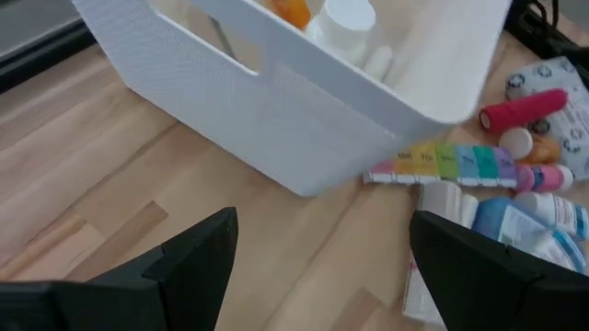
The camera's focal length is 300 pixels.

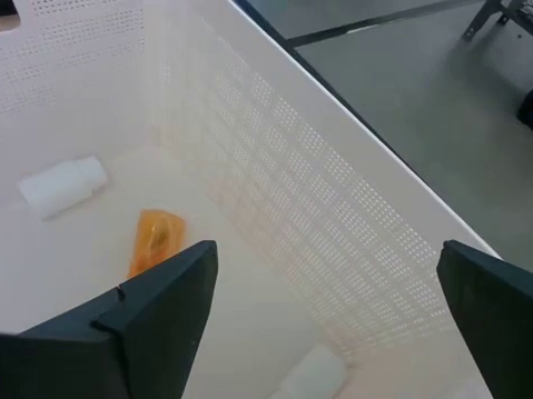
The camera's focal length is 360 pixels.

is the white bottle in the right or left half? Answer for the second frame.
Left
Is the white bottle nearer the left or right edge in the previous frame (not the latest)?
Right
